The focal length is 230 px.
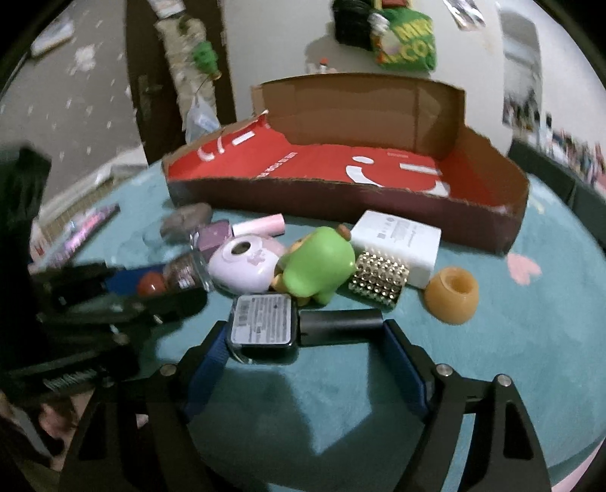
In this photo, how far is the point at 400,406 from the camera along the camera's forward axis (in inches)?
3.39

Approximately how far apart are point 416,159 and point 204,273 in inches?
13.86

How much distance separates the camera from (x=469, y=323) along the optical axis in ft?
0.37

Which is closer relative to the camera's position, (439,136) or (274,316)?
(274,316)

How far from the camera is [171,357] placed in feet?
0.36

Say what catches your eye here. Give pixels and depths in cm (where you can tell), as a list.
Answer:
- white charger (398,242): 13.6 cm
- orange ring (451,295)

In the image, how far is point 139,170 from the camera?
2.640 ft

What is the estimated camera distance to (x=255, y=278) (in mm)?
131

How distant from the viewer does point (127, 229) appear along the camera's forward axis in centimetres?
22.7

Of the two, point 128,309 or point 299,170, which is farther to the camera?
point 299,170

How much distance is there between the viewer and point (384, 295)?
0.12m

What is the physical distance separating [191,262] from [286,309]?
7.3 centimetres

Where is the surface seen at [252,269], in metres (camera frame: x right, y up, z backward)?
(-0.029, -0.004, -0.132)

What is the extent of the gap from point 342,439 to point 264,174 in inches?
11.41

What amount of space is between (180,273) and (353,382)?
117mm

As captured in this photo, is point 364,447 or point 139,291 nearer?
point 364,447

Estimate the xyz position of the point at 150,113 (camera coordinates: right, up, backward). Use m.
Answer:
(-0.749, 0.727, -0.769)

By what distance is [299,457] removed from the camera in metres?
0.07
